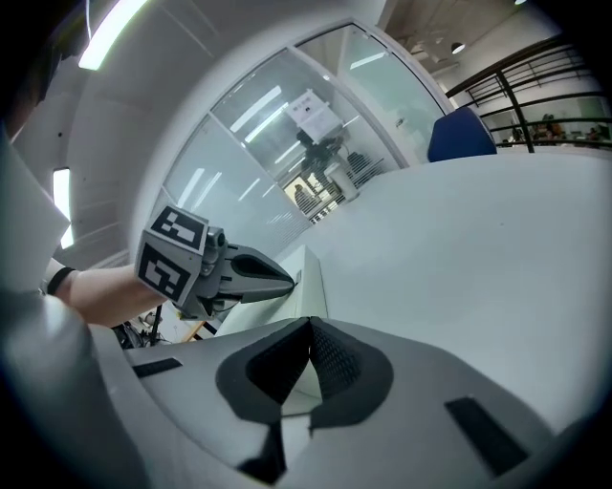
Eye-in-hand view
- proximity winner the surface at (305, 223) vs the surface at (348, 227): the surface at (348, 227)
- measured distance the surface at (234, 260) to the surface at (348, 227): 32.0 cm
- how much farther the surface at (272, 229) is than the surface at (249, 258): 121.7 cm
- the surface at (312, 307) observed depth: 16.6 cm
